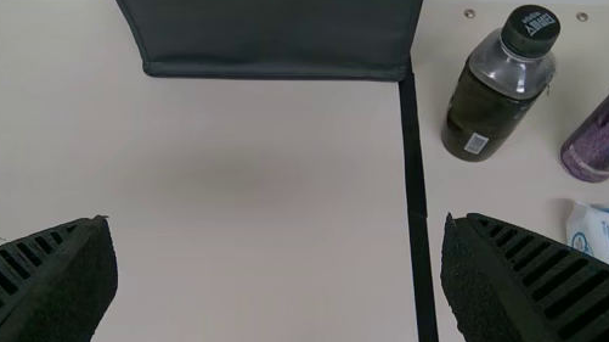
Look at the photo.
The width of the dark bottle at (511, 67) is 6.7 centimetres.
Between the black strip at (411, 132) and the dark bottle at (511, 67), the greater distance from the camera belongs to the black strip.
